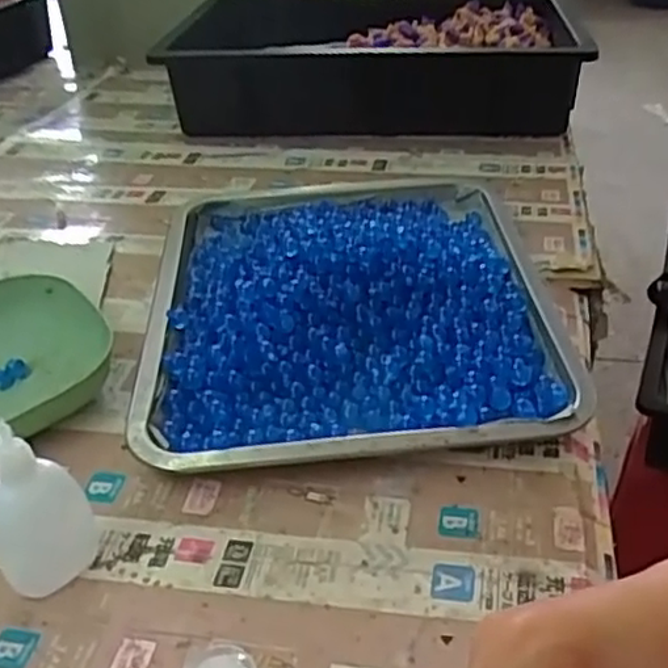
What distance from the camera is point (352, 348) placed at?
50.0 cm

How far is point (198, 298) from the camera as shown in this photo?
545 mm

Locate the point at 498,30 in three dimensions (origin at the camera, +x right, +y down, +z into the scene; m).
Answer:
(0.192, -0.355, 0.923)

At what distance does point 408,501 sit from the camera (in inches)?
16.51

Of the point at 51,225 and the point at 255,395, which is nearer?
the point at 255,395

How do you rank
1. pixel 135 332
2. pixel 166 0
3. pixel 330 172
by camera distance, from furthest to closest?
pixel 166 0
pixel 330 172
pixel 135 332

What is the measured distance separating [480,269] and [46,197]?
420mm

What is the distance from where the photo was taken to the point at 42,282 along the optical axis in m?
0.55

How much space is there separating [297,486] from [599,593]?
0.22 metres

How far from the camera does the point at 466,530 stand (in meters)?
0.40

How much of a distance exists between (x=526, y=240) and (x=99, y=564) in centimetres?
38.8

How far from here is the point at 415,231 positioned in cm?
56.5

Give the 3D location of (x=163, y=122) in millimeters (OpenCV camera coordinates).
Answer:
(-186, -231, 884)

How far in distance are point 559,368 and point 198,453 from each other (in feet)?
0.70

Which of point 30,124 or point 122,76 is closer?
point 30,124

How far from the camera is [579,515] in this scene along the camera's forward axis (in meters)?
0.40

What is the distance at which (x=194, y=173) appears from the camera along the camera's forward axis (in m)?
0.77

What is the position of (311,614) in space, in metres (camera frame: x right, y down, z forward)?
(-0.010, 0.129, 0.370)

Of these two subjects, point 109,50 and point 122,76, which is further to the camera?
point 109,50

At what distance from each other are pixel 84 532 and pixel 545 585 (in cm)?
21.6

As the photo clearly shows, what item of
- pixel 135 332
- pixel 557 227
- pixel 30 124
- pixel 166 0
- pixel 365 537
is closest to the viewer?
pixel 365 537

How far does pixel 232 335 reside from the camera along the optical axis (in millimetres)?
500

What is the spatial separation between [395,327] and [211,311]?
0.12 meters
